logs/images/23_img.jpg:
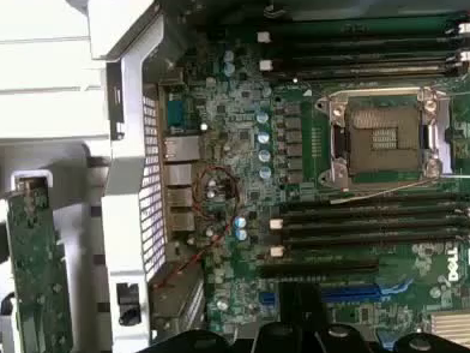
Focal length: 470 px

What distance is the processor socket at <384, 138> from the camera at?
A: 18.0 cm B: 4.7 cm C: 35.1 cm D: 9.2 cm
C: 35.1 cm
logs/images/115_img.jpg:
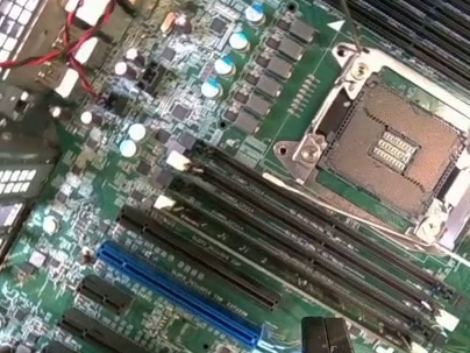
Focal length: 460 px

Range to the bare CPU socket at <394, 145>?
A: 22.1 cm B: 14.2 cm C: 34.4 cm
A: 22.1 cm
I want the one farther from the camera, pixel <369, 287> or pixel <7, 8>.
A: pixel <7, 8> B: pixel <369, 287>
B: pixel <369, 287>
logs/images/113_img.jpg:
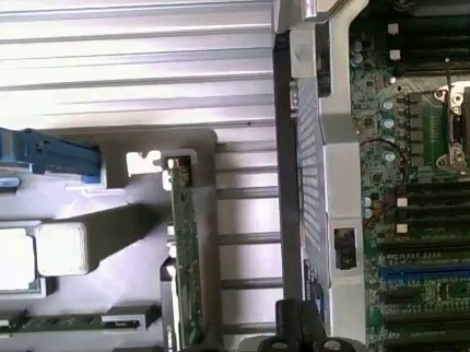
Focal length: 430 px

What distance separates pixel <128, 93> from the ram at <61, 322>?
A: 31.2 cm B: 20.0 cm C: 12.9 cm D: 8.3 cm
B: 20.0 cm
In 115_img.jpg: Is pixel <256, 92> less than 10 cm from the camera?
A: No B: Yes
A: No
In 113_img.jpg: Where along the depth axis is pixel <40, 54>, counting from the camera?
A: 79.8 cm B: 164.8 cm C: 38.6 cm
C: 38.6 cm
